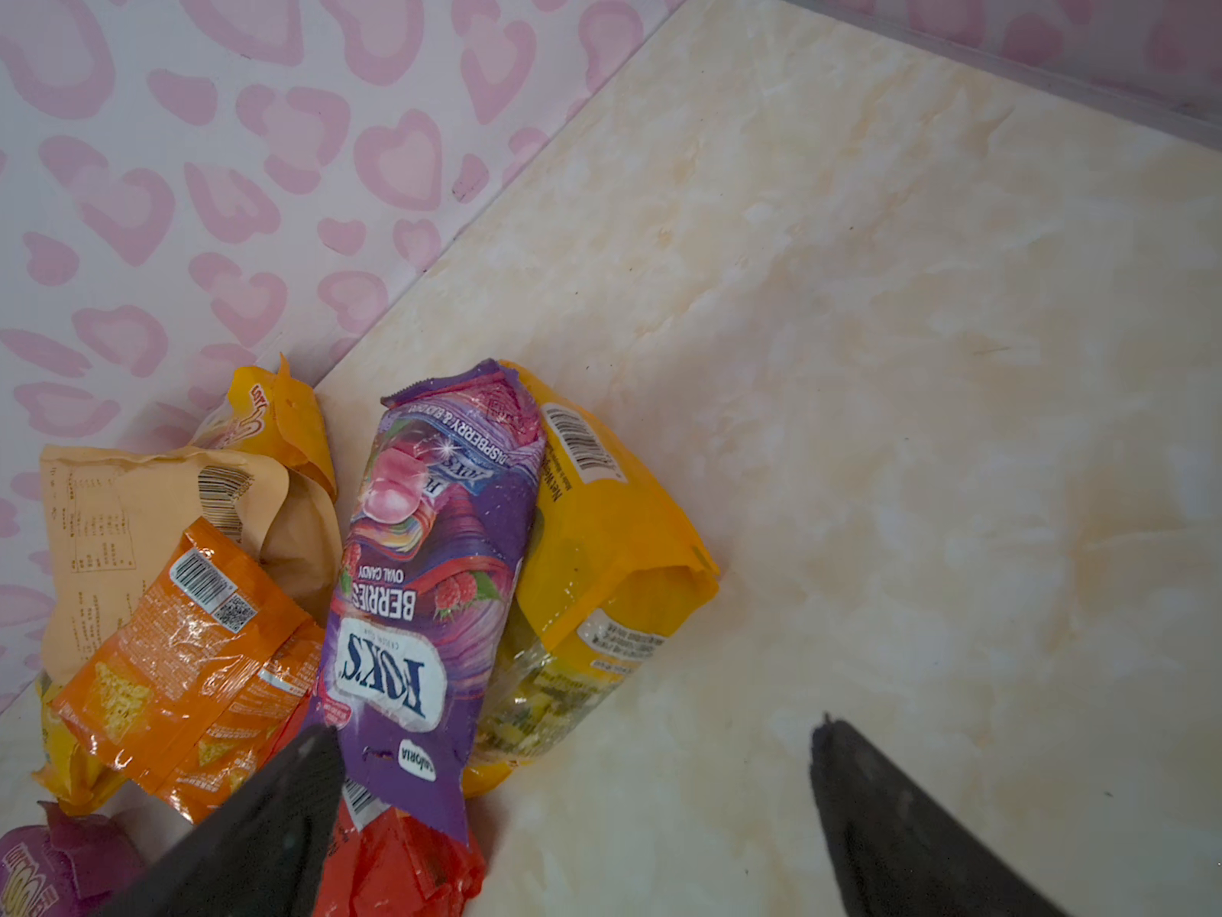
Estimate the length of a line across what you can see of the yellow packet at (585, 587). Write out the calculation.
Actual size ~ 8.2 cm
Edges: (517, 582), (711, 599)
Size in pixels = sqrt((711 - 517)**2 + (599 - 582)**2) = 195 px
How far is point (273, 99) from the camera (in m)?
0.364
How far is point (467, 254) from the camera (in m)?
0.424
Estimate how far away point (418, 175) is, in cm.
43.3
